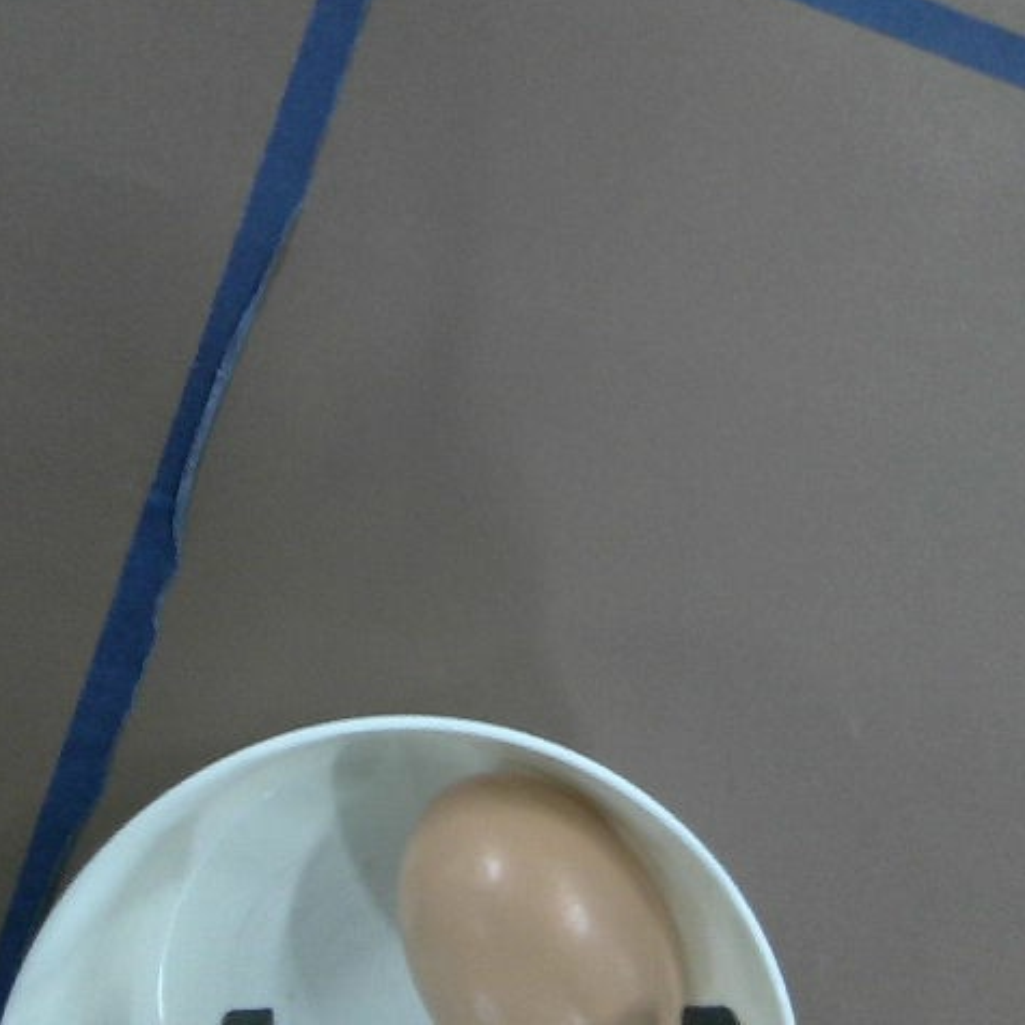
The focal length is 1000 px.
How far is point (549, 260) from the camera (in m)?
0.20
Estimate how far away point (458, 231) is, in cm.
19.5
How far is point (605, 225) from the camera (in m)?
0.20
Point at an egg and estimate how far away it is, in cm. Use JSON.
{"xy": [531, 918], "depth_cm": 16.0}
